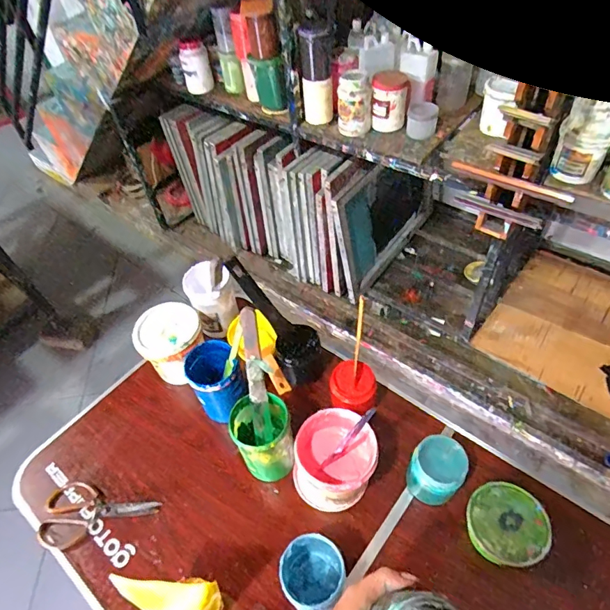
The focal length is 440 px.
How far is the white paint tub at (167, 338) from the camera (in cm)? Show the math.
Endpoints: (169, 301), (170, 384)
Physical span ≈ 17.0 cm
Apparent span = √((170 - 169)² + (384 - 301)²) = 83 px
Distance = focal length · physical span / apparent span = 440 · 17.0 / 83 = 90.1 cm
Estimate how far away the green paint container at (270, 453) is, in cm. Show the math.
Endpoints: (268, 392), (268, 482)
Physical span ≈ 15.5 cm
Apparent span = 482 - 392 = 90 px
Distance = focal length · physical span / apparent span = 440 · 15.5 / 90 = 75.8 cm
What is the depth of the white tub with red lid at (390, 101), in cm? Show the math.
Endpoints: (390, 70), (390, 133)
Physical span ≈ 18.9 cm
Apparent span = 133 - 70 = 63 px
Distance = focal length · physical span / apparent span = 440 · 18.9 / 63 = 132.0 cm
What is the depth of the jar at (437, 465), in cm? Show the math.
Endpoints: (437, 434), (437, 506)
Physical span ≈ 11.7 cm
Apparent span = 506 - 434 = 72 px
Distance = focal length · physical span / apparent span = 440 · 11.7 / 72 = 71.5 cm
